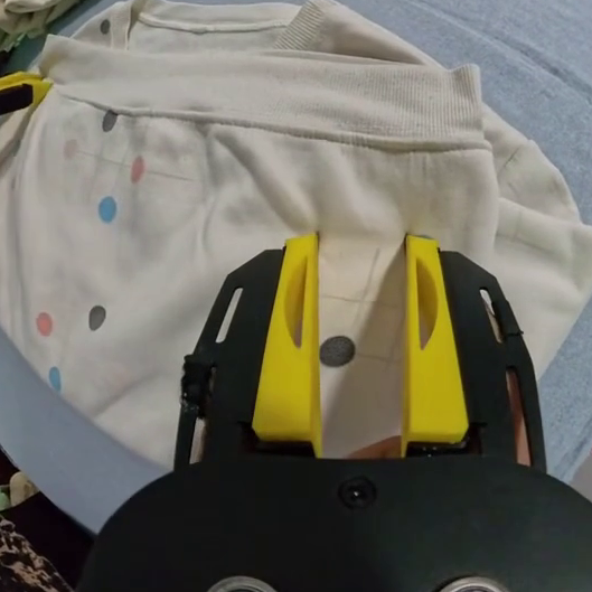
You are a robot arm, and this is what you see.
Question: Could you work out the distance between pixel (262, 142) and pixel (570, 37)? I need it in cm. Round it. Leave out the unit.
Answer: 26

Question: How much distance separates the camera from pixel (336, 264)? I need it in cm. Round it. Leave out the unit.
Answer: 17

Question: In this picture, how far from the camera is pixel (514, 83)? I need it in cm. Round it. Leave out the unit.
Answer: 15

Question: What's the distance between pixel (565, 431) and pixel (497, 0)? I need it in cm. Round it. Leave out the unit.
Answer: 34

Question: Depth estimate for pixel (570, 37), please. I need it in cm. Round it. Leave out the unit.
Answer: 12

